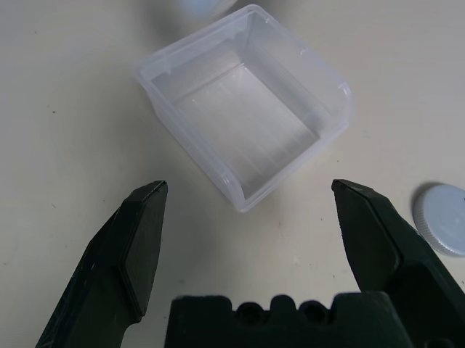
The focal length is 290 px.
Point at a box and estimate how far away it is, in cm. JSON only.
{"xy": [243, 101], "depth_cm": 21.2}
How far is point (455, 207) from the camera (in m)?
0.192
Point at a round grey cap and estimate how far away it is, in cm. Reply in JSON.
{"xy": [442, 217], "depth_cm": 18.8}
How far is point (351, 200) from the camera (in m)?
0.105
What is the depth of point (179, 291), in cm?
15.9
